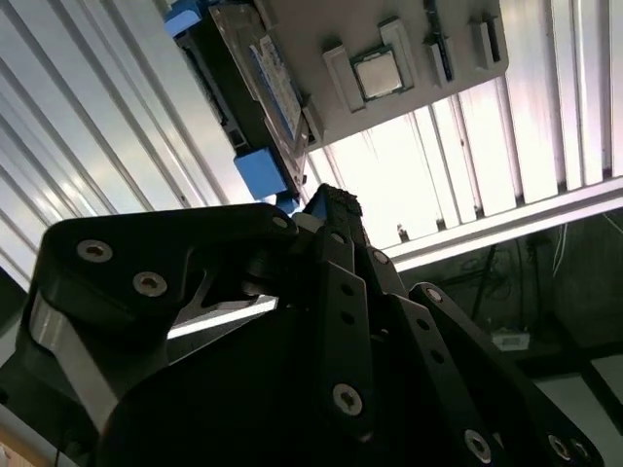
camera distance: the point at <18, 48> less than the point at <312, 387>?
No

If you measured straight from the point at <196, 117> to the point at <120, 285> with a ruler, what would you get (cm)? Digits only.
31.6

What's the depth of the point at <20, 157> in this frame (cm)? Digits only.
38.5

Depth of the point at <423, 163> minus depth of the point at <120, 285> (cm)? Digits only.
30.0

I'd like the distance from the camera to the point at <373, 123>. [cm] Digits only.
34.2

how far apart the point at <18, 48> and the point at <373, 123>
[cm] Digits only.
31.5

